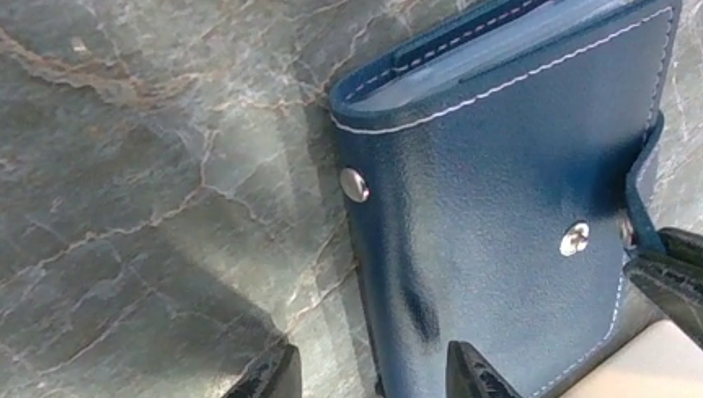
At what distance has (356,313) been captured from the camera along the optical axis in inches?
6.15

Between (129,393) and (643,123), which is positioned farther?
(643,123)

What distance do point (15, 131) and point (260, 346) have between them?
0.066m

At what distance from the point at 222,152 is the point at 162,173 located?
0.010m

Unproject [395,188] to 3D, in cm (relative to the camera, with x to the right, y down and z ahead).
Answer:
(0.8, -0.2, 12.3)

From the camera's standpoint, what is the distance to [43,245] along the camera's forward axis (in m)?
0.105

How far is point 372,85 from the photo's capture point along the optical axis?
0.404 feet

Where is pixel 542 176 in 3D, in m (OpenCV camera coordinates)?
(0.039, -0.004, 0.142)

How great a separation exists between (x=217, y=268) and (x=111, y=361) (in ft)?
0.080

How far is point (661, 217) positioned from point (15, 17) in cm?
20.1

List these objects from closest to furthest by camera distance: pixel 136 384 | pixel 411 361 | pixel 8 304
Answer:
pixel 8 304, pixel 136 384, pixel 411 361

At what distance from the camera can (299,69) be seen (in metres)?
0.118

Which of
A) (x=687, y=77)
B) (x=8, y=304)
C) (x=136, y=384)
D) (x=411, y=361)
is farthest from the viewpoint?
(x=687, y=77)

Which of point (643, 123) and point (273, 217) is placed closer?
point (273, 217)

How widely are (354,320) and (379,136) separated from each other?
0.055 m

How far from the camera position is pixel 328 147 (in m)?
0.129

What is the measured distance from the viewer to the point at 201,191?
0.117 meters

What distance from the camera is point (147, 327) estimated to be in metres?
0.123

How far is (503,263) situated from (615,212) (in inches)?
1.39

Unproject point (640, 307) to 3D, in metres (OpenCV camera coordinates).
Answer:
(0.107, 0.040, 0.254)

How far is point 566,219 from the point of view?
15.5 centimetres

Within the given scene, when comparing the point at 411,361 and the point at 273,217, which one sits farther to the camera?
the point at 411,361

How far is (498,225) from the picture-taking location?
143mm
